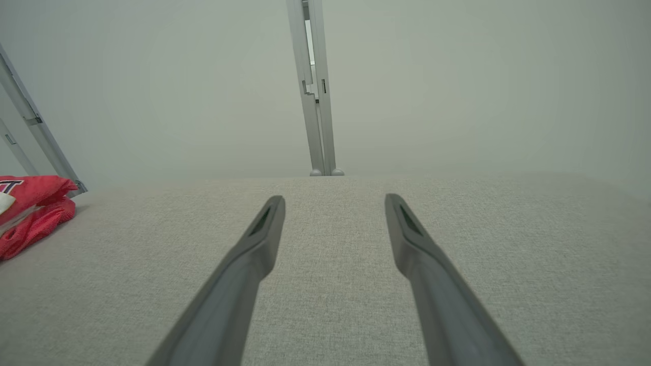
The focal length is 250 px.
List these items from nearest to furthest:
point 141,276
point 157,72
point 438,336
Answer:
point 438,336 < point 141,276 < point 157,72

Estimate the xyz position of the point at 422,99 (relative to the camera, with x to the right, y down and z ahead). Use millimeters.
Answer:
(247, -208, 635)

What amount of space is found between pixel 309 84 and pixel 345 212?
447mm

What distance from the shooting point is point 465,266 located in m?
0.25

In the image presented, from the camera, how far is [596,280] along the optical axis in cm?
21.8

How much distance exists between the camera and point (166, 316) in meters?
0.23

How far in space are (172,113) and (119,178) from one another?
0.41 metres

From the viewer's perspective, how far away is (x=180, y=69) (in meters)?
0.70

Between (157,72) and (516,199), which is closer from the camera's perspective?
(516,199)

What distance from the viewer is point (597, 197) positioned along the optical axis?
1.088 feet

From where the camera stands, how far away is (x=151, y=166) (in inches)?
34.96

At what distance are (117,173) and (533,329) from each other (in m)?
1.21

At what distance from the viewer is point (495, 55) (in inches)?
22.19

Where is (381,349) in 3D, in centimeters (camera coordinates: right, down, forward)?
(4.3, 12.8, 19.1)

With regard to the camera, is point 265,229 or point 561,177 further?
point 561,177

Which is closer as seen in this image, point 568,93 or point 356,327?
point 356,327

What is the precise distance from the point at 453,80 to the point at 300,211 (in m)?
0.51

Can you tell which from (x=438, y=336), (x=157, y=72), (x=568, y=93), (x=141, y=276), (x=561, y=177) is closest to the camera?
(x=438, y=336)

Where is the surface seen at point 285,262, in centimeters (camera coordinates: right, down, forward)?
(-4.4, 8.8, 27.5)

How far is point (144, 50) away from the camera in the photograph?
2.274 ft

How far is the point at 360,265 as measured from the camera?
0.26m

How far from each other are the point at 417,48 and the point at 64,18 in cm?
99.4

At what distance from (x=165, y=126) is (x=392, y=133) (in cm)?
71.1
